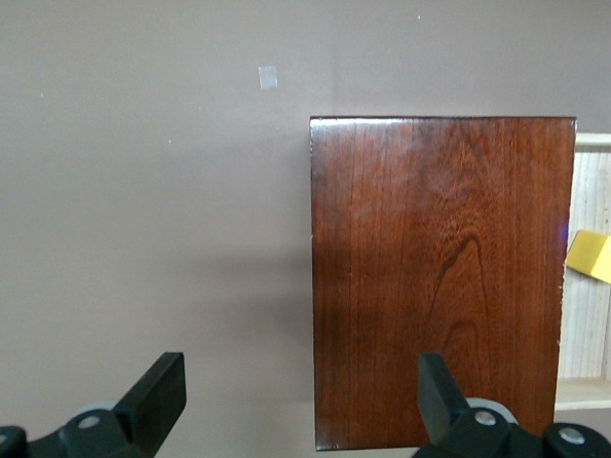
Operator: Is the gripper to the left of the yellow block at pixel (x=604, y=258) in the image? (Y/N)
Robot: Y
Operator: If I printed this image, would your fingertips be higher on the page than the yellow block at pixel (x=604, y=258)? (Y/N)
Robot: N
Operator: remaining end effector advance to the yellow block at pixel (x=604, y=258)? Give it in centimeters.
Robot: about 28.3 centimeters
